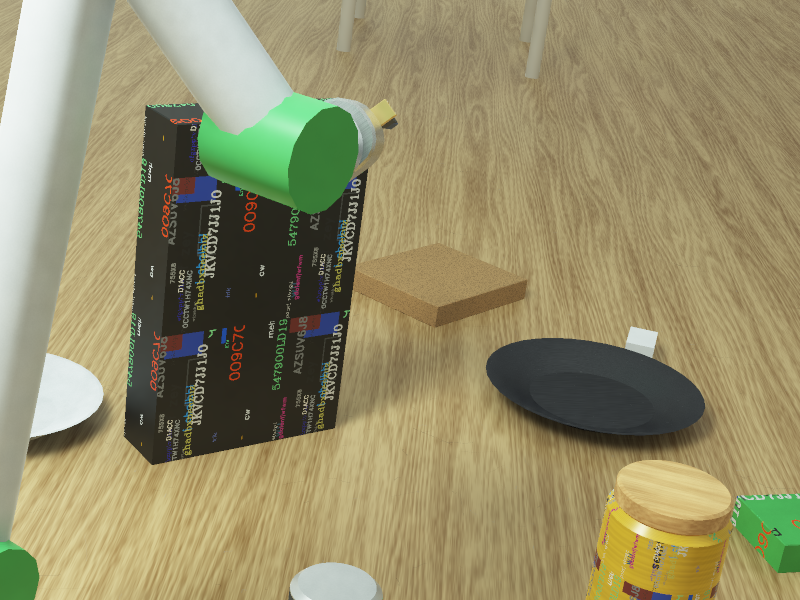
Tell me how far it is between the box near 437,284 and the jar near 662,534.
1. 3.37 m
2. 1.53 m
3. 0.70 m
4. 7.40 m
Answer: 3.
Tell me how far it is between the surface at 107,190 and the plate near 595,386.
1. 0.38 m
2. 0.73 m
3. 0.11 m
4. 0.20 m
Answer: 2.
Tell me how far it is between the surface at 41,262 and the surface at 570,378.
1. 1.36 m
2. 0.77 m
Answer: 2.
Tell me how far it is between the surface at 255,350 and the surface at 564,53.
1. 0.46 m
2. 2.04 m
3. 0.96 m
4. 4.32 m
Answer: 2.
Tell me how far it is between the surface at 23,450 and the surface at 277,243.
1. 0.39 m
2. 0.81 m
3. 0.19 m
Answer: 1.
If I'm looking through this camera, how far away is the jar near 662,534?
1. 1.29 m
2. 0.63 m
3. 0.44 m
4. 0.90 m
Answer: 4.
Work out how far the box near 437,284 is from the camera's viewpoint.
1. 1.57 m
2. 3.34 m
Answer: 1.
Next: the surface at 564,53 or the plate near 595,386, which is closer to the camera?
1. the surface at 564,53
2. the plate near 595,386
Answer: 2.
